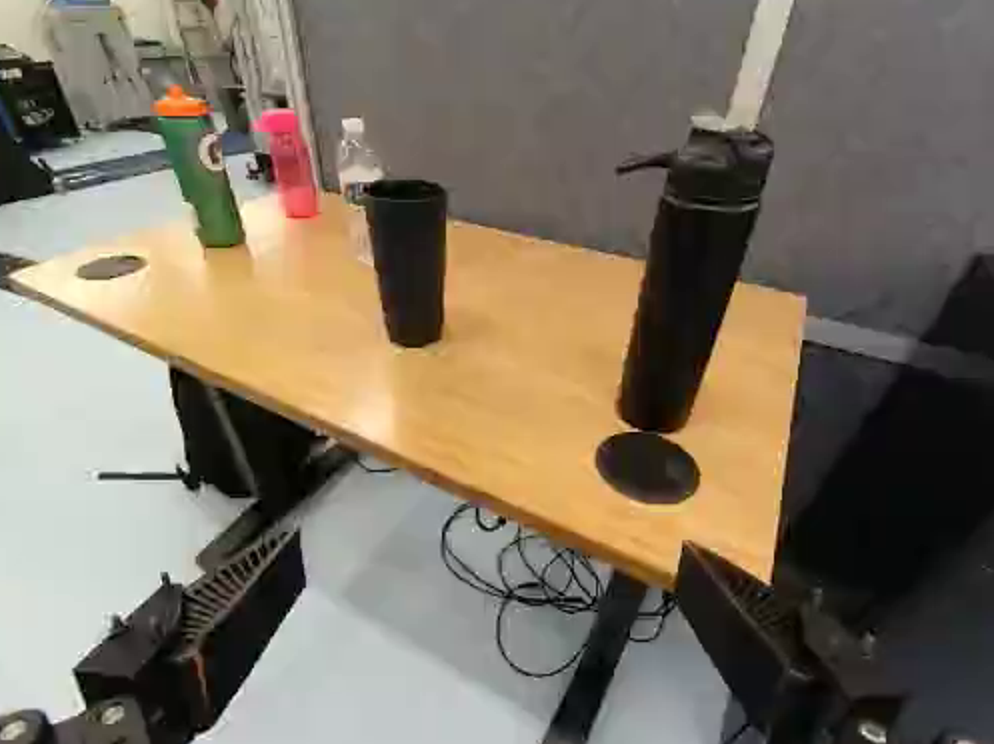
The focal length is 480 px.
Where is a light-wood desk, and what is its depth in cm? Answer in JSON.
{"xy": [311, 371], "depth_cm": 53.8}
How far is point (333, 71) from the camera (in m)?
0.928
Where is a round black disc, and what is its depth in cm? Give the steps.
Pixel: (647, 467)
Edge pixels: (597, 469), (699, 469)
Apparent span = 699 - 597 = 102 px
Actual span ~ 9.4 cm
Distance from the camera = focal length * actual span / apparent span = 480 * 9.4 / 102 = 44.2 cm
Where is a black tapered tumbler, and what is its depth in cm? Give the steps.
Pixel: (407, 273)
Edge pixels: (405, 181), (405, 347)
Apparent span = 347 - 181 = 166 px
Actual span ~ 18.3 cm
Distance from the camera = focal length * actual span / apparent span = 480 * 18.3 / 166 = 52.9 cm
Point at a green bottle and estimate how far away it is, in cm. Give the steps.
Pixel: (201, 177)
Edge pixels: (176, 176), (221, 161)
Apparent span = sqrt((221 - 176)**2 + (176 - 161)**2) = 47 px
Actual span ~ 7.0 cm
Distance from the camera = focal length * actual span / apparent span = 480 * 7.0 / 47 = 71.5 cm
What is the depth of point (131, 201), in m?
3.303
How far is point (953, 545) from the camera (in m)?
0.450
